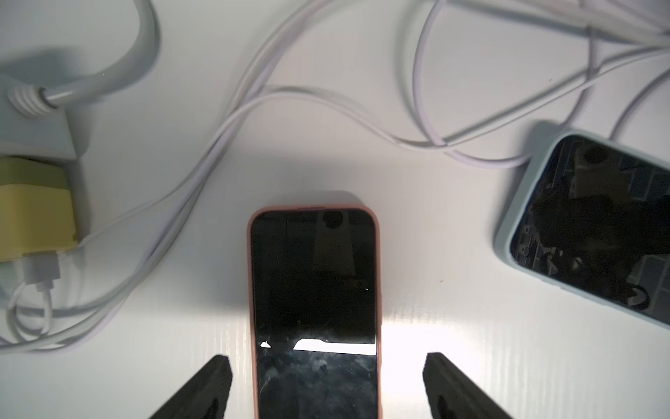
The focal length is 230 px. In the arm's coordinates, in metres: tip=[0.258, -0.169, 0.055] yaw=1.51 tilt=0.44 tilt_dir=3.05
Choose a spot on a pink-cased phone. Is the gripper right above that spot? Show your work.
Pink-cased phone: pixel (314, 291)
Spot straight below the gripper: (328, 317)
Gap right in the picture: about -0.007 m
Gap up in the picture: about 0.014 m
Picture right, in the arm's axes = (cos(yaw), sin(yaw)) = (cos(1.51), sin(1.51)) = (0.061, 0.998)
Picture up, in the arm's axes = (-sin(yaw), cos(yaw)) = (-0.998, 0.061)
Move = gap right * picture right + gap up * picture up = -0.007 * (0.061, 0.998) + 0.014 * (-0.998, 0.061) = (-0.014, -0.006) m
Target = tip + move = (0.258, -0.169) + (-0.014, -0.006) = (0.244, -0.175) m
Length of the move = sqrt((-0.014)^2 + (-0.006)^2) = 0.015 m
Lined up (within 0.02 m)? 0.015 < 0.02, so yes
